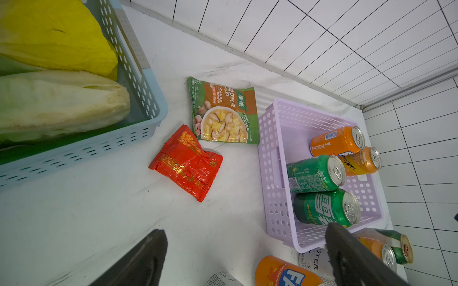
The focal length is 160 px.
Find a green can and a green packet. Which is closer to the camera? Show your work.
Green can: pixel (317, 174), depth ~ 29.1 cm
Green packet: pixel (225, 111), depth ~ 32.9 cm
Depths: 29.1 < 32.9
Answer: green can
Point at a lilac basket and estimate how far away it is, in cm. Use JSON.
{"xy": [291, 122], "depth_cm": 41.4}
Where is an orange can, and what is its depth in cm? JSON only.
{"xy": [342, 142], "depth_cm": 37.2}
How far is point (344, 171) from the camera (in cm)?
30.2
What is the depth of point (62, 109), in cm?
15.3
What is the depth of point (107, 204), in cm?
21.3
